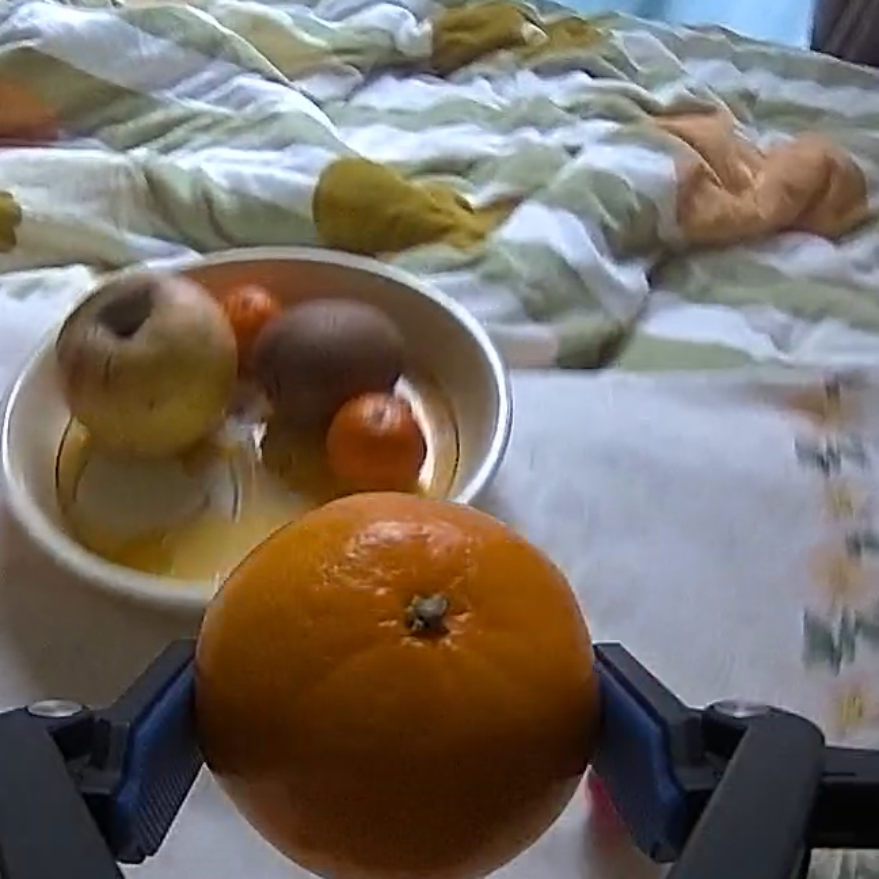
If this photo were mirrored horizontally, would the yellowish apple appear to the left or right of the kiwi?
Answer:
right
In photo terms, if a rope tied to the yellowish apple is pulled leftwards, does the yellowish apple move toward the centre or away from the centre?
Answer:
away from the centre
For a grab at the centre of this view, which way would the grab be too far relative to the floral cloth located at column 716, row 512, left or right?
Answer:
left
